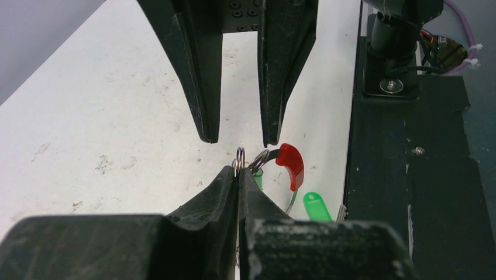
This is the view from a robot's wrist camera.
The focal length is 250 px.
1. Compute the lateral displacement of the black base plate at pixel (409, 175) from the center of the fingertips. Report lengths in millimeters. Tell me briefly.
It comes to 192mm to the right.
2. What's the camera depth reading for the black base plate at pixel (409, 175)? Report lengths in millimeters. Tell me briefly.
It's roughly 288mm from the lens.
